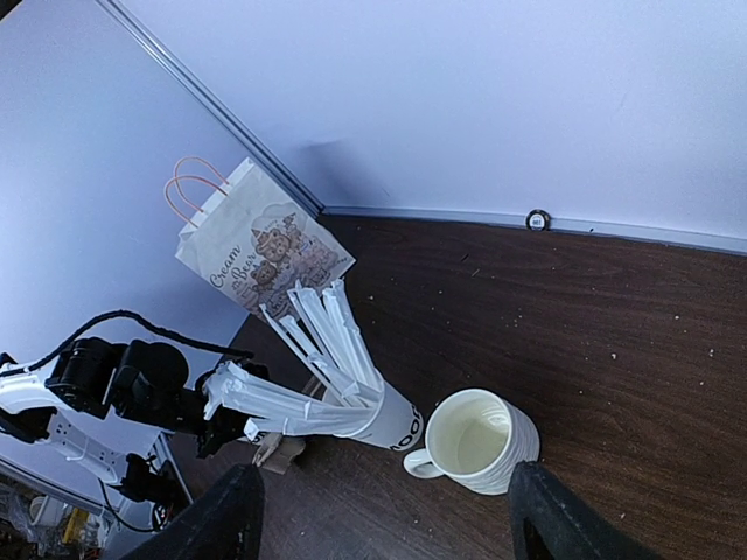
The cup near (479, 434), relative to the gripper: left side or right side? Right
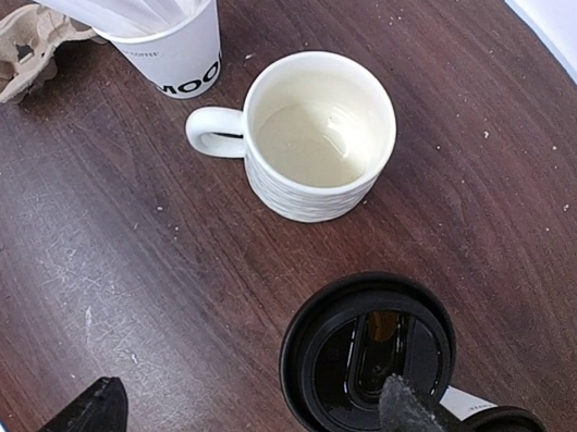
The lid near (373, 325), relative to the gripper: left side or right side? Right
